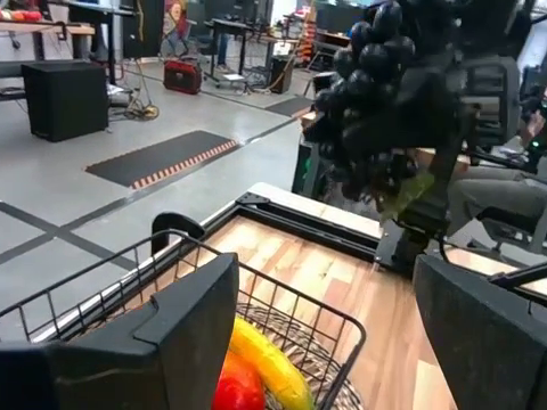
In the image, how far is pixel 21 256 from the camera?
1.717 meters

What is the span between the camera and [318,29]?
473.3 cm

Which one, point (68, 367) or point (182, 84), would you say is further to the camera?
point (182, 84)

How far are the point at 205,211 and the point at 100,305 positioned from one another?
1891 millimetres

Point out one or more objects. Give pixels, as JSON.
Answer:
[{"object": "green leaf", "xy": [411, 188]}]

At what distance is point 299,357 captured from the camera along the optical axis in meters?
0.488

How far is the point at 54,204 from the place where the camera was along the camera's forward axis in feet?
7.094

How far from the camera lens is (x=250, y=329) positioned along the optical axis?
1.409ft

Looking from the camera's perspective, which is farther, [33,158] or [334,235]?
[33,158]

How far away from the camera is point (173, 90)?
16.246ft

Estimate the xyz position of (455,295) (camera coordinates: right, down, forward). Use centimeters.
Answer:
(4.1, 2.0, 8.0)

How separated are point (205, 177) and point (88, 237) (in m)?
1.042

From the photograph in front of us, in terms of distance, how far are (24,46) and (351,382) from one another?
11.234ft

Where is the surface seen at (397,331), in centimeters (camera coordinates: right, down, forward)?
(19.1, 19.6, 55.3)

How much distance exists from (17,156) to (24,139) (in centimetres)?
32.5

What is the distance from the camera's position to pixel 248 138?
3774 mm

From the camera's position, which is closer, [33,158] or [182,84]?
[33,158]

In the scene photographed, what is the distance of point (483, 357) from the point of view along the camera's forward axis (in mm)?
70
